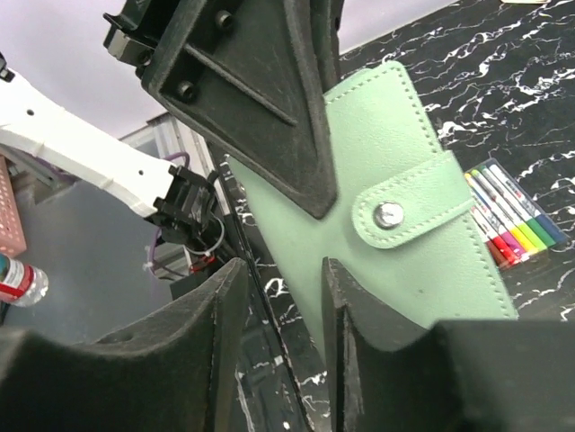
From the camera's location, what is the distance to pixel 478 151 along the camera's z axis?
563 mm

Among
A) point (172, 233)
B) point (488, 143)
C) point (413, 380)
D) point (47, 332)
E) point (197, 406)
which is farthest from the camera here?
point (47, 332)

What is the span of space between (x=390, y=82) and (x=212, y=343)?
10.6 cm

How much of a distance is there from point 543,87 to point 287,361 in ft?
1.840

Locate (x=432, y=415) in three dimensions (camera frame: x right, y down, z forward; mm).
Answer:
(16, 21, 41)

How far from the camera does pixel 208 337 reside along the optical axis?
0.301 ft

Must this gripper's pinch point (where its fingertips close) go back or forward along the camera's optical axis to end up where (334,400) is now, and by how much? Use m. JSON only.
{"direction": "back", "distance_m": 0.037}

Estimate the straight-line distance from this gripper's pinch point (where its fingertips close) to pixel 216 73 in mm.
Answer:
79

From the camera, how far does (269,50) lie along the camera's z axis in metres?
0.144

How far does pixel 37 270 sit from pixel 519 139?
785 millimetres

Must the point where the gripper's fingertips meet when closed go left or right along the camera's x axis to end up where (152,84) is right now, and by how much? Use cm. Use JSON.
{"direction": "left", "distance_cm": 4.8}

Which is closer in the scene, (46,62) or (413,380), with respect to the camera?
(413,380)

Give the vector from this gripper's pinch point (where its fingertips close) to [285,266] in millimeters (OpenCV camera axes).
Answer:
(1, 1, 9)

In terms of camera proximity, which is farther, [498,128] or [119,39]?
[498,128]

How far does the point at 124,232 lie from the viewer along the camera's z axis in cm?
66.7

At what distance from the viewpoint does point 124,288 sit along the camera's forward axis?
0.615m

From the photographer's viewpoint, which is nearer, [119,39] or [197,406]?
[197,406]

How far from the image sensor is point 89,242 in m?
0.679

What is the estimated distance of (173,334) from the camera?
2.95 inches

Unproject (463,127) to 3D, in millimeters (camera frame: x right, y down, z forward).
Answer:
(272, -136, 590)

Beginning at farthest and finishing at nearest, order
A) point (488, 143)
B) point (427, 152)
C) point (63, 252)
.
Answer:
point (63, 252), point (488, 143), point (427, 152)

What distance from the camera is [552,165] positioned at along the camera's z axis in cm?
52.3

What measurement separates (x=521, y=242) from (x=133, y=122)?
0.700 meters

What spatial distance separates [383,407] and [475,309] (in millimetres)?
90

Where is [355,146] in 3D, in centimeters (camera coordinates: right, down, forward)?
(2.5, -2.6, 14.3)

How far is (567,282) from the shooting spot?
448mm

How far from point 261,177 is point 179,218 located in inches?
13.64
